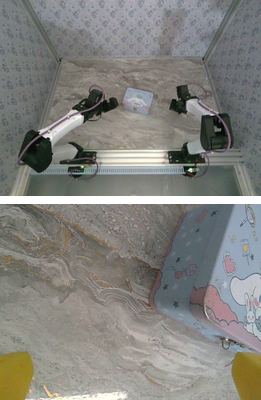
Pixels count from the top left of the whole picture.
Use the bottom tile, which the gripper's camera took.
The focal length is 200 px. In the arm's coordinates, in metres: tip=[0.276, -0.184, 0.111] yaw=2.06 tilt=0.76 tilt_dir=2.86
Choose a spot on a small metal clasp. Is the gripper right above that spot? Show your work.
Small metal clasp: at (225, 341)
Spot straight below the gripper: (68, 332)
Gap right in the image ≈ 0.148 m
Gap up in the image ≈ -0.015 m
Image right, in the arm's axes = (cos(yaw), sin(yaw)) = (cos(2.06), sin(2.06)) = (-0.470, 0.883)
Image up, in the arm's axes = (-sin(yaw), cos(yaw)) = (-0.883, -0.470)
Move = gap right · image right + gap up · image up = 0.148 · (-0.470, 0.883) + (-0.015) · (-0.883, -0.470) = (-0.056, 0.138) m
Goal = tip + move = (0.276, -0.184) + (-0.056, 0.138) = (0.220, -0.046) m
Length of the move = √((-0.056)² + 0.138²) = 0.149 m
Lined up (within 0.02 m)? 0.149 ≥ 0.02, so no
